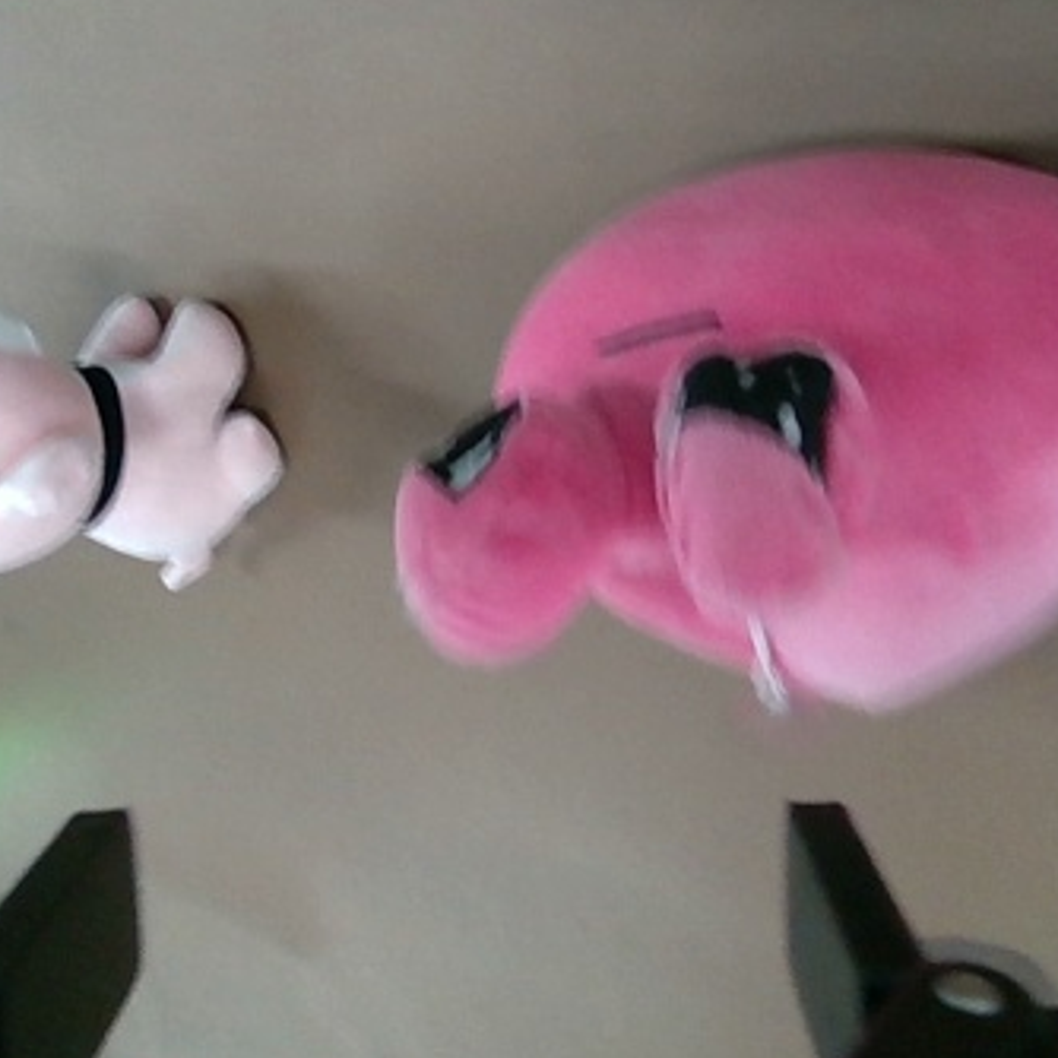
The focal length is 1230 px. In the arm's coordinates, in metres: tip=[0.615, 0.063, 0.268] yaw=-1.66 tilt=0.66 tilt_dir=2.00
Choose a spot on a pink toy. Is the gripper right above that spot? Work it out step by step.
Pink toy: at (841, 416)
Going straight down, the gripper lands at: (718, 574)
Gap right in the picture: about 0.009 m
Gap up in the picture: about 0.021 m
Picture right, in the arm's axes = (cos(yaw), sin(yaw)) = (cos(-1.66), sin(-1.66)) = (-0.089, -0.996)
Picture up, in the arm's axes = (-sin(yaw), cos(yaw)) = (0.996, -0.089)
Move = gap right * picture right + gap up * picture up = 0.009 * (-0.089, -0.996) + 0.021 * (0.996, -0.089) = (0.020, -0.011) m
Target = tip + move = (0.615, 0.063) + (0.020, -0.011) = (0.635, 0.052) m
Length of the move = sqrt(0.020^2 + (-0.011)^2) = 0.023 m
Lined up (within 0.02 m)? 0.023 >= 0.02, so no
